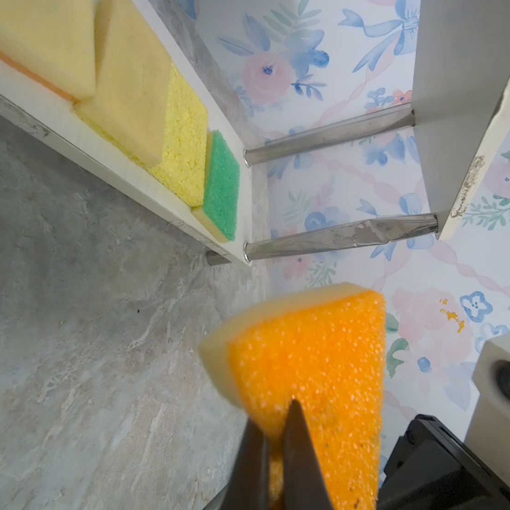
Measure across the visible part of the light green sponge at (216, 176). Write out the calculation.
Actual size ≈ 12.4 cm
Opposite edges: (212, 235), (220, 133)
Size in pixels = √((220 − 212)² + (235 − 133)²) = 102 px
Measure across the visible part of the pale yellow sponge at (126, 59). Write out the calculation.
Actual size ≈ 12.0 cm
Opposite edges: (117, 146), (132, 3)
Size in pixels = √((132 − 117)² + (146 − 3)²) = 144 px
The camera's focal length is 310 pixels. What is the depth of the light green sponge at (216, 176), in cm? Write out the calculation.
Depth = focal length × actual size ÷ size in pixels = 310 × 12.4 ÷ 102 = 37.7 cm
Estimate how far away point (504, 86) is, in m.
0.18
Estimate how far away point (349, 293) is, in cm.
11.4
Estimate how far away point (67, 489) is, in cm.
23.8
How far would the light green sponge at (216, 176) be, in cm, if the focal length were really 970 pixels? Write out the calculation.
Depth = focal length × actual size ÷ size in pixels = 970 × 12.4 ÷ 102 = 117.9 cm
